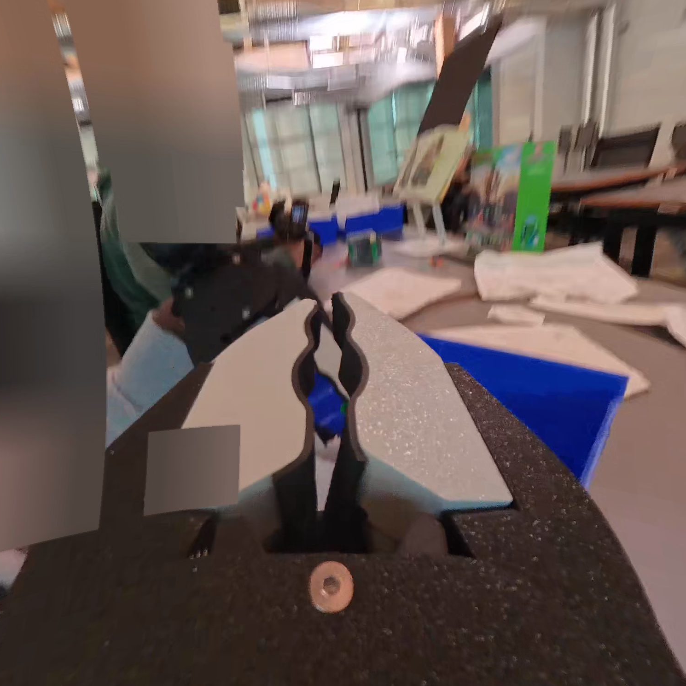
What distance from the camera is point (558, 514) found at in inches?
2.52

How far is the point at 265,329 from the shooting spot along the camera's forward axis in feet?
0.35

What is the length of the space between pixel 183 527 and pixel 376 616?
1.29 inches

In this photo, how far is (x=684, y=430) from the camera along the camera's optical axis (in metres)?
0.35

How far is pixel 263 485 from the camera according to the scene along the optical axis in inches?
2.62

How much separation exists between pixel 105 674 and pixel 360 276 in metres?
0.97

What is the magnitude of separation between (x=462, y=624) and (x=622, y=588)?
0.03m

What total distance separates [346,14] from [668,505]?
5092 millimetres

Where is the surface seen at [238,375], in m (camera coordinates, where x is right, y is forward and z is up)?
(-0.025, 0.090, -0.008)

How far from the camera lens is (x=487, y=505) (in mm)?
65

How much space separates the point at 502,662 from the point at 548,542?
2.1cm

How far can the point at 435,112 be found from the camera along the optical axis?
3.702ft

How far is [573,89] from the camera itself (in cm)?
494.0

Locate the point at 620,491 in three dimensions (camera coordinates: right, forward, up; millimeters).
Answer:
(216, 300, -116)

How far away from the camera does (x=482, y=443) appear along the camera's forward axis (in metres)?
0.07

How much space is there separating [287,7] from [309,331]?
4.96 metres

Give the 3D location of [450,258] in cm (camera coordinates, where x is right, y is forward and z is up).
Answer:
(29.3, 102.4, 23.5)

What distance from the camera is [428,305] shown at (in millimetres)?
731
